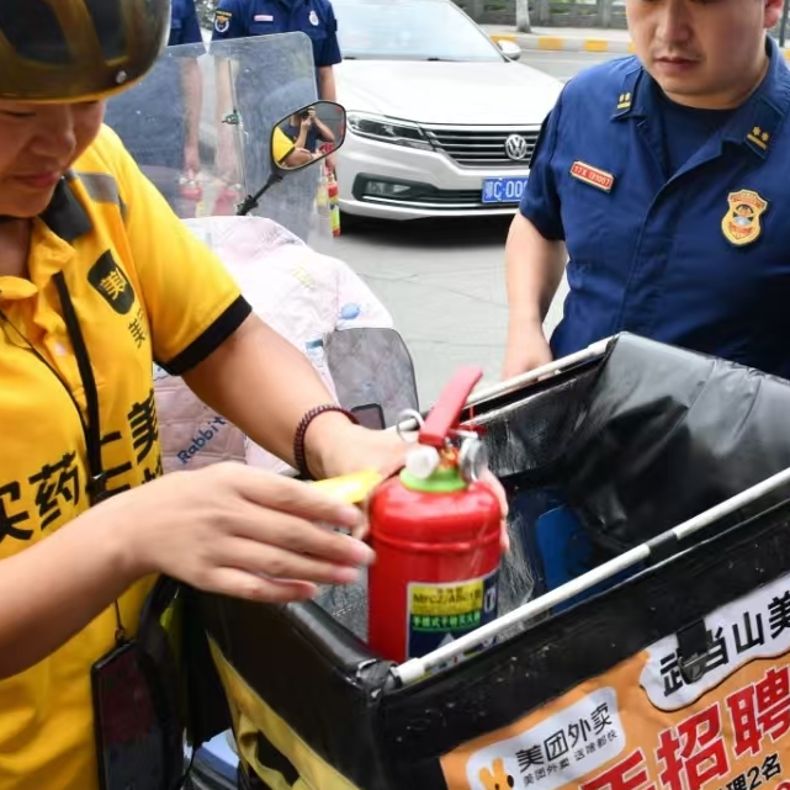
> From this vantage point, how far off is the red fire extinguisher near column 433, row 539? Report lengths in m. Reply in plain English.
From the look of it, the red fire extinguisher near column 433, row 539 is 1.63 meters from the camera.
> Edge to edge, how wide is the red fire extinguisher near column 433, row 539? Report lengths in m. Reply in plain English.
The real width of the red fire extinguisher near column 433, row 539 is roughly 0.12 meters.
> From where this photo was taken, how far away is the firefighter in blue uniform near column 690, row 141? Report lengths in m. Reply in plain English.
Measured from the camera, the firefighter in blue uniform near column 690, row 141 is 2.66 meters away.
